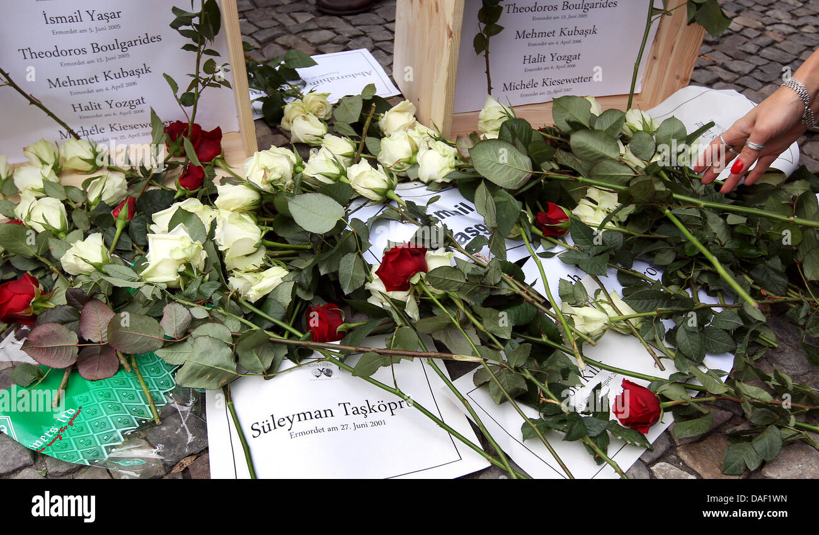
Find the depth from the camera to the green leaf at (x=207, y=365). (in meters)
Approx. 0.905 meters.
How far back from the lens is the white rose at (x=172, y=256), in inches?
Approx. 37.8 inches.
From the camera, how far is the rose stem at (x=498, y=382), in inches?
Approx. 35.5 inches.
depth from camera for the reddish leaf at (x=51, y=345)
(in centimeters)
Approx. 94.7 centimeters.
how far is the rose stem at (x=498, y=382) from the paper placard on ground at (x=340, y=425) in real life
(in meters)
Approx. 0.208 meters.
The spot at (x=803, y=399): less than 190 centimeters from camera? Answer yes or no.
Yes.
